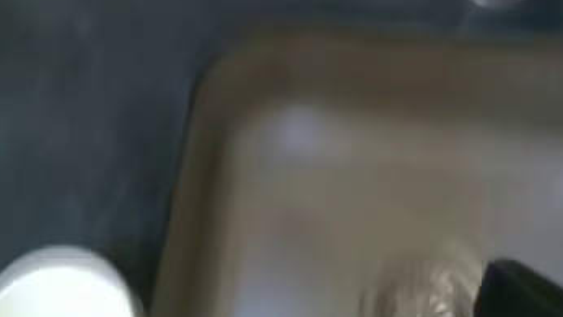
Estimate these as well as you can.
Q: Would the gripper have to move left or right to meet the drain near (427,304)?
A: right
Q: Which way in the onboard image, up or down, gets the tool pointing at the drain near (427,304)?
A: down
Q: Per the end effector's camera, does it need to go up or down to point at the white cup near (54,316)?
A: down
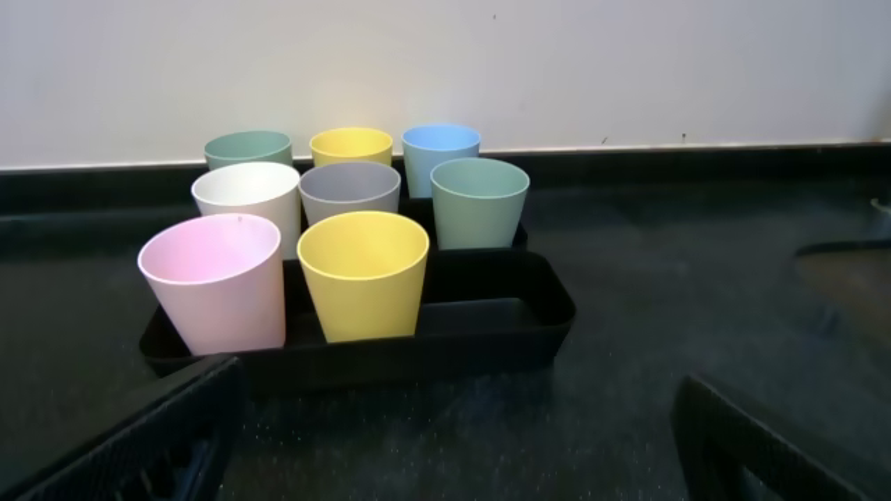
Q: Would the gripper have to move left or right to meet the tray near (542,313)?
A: right
